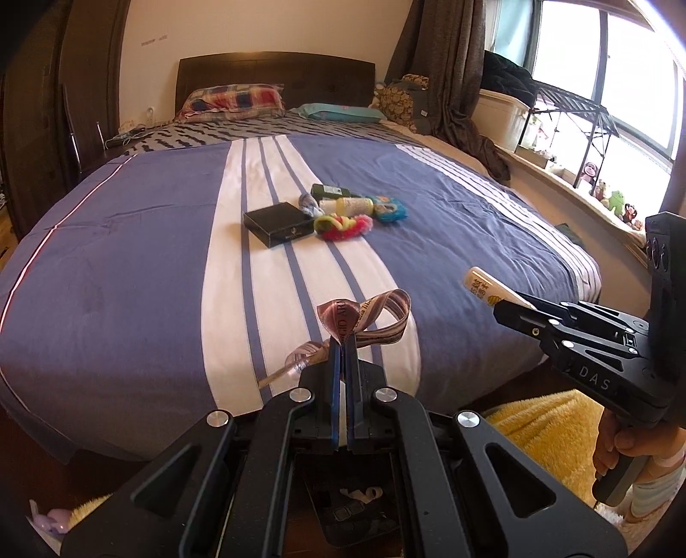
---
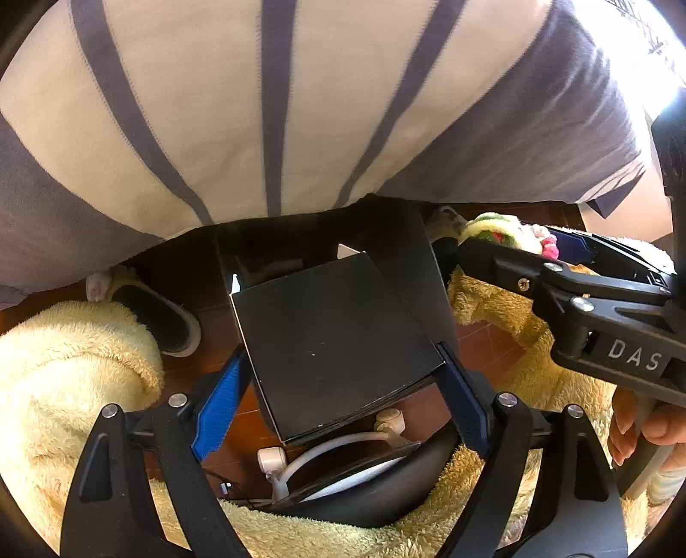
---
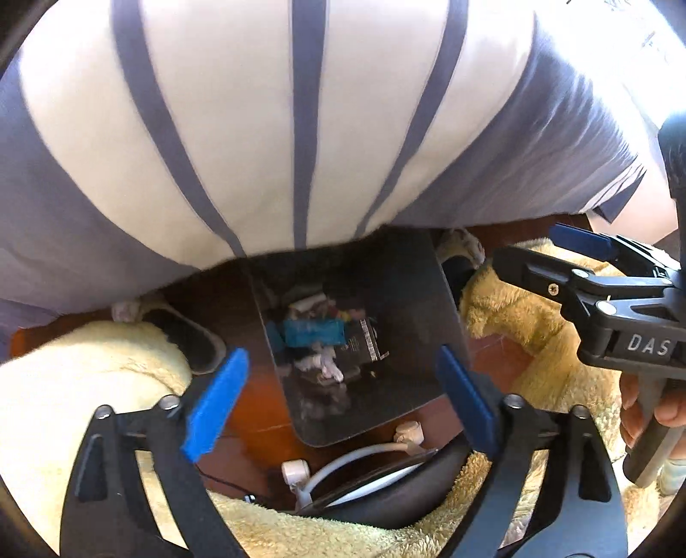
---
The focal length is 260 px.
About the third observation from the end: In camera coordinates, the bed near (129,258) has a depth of 26 centimetres.
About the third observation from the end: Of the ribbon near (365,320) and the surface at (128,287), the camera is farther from the surface at (128,287).
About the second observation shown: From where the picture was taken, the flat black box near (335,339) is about 10 centimetres away.
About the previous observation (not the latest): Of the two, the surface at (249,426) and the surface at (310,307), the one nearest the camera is the surface at (310,307).
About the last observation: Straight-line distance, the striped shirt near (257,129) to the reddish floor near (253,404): 43 centimetres.
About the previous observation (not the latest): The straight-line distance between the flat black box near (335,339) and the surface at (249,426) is 38 centimetres.
